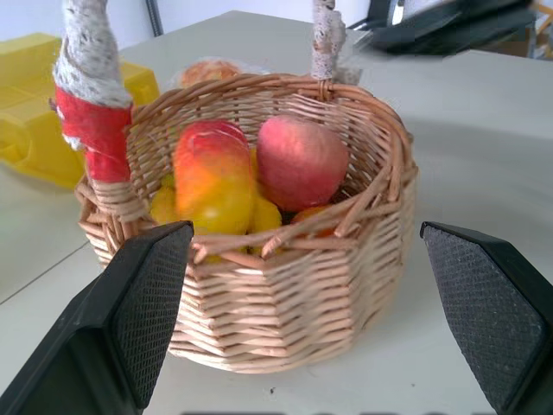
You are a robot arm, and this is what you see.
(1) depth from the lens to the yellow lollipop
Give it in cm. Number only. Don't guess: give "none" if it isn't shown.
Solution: none
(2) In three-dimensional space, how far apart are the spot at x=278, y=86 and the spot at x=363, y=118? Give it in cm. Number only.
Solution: 7.9
